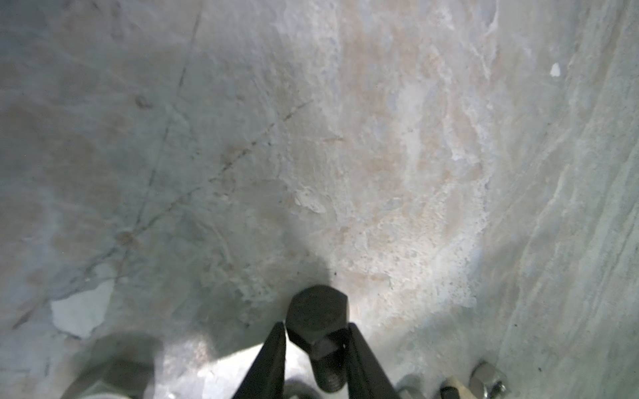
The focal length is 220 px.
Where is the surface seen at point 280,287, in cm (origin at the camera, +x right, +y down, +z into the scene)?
(-1.5, 3.3, 9.6)

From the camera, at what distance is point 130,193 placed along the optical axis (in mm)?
75

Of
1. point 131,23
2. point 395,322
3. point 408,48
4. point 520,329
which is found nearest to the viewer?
point 131,23

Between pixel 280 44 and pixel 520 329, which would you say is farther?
pixel 520 329

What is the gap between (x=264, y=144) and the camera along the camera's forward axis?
8.6cm

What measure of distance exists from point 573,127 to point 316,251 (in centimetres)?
18.3

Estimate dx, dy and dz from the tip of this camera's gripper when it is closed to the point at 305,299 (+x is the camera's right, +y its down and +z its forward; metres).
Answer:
(-0.003, -0.014, 0.000)

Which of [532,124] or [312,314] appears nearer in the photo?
[312,314]

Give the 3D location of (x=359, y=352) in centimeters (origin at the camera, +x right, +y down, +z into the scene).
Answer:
(1.5, 4.6, 7.5)

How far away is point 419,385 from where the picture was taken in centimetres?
13.4

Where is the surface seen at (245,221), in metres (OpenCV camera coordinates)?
(-0.027, 0.006, 0.088)

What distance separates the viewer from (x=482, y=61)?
112 millimetres

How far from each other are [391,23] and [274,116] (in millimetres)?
63

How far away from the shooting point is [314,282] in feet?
0.33

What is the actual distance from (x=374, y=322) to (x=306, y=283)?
0.147 feet

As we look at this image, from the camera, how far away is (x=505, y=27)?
0.11 m

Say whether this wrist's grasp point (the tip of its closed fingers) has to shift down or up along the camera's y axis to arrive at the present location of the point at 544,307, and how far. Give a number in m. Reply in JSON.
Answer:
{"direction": "down", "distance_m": 0.019}

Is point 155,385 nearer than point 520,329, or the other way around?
point 155,385

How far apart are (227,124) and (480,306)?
17.2 cm

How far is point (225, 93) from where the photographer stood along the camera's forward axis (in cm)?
7.9

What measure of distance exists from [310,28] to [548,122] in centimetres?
15.1

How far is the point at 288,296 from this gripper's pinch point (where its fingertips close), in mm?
18

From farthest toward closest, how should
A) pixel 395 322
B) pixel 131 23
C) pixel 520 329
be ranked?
pixel 520 329
pixel 395 322
pixel 131 23

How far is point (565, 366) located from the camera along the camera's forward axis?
0.616 feet

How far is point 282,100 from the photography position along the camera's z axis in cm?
8.5

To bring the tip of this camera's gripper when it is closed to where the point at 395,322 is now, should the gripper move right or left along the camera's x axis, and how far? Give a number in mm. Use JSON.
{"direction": "right", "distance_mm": 44}

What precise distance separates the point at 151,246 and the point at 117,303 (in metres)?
0.02
